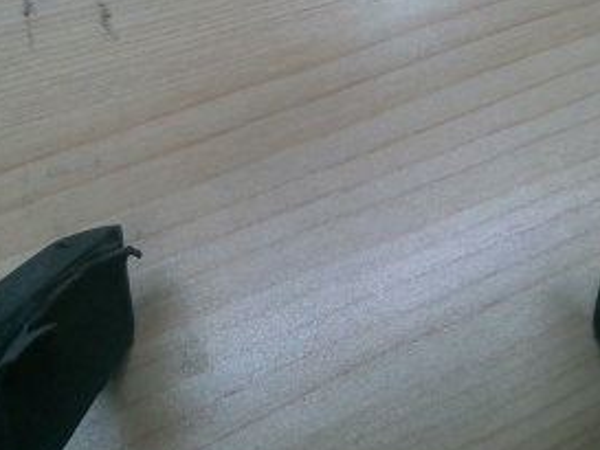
Input: Range to point 267,141?
Output: 11.8 centimeters.
Input: I'd like the distance from the camera to point 401,325.
Output: 9.8 centimeters.
Input: What's the distance to point 579,66 from the camera position?
Output: 12.6 centimeters.
Input: How far is point 154,356 away from point 220,284?
Output: 1.9 centimeters.
Input: Q: distance between point 579,66 and point 102,42?
Output: 13.1 centimeters.
